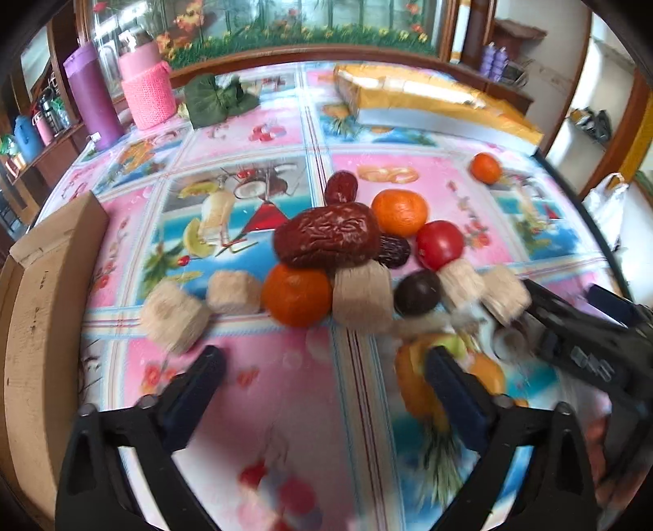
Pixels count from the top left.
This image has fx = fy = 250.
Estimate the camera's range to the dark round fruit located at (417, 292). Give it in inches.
The camera is 4.6 inches from the dark round fruit located at (417, 292).

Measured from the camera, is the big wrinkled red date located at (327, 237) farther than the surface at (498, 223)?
No

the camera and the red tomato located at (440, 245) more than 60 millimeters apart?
Yes

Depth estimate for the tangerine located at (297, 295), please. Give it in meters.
The depth is 0.107 meters.

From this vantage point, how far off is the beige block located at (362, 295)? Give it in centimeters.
It's 10.4 centimeters away.

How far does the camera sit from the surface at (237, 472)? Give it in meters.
Approximately 0.084 meters.

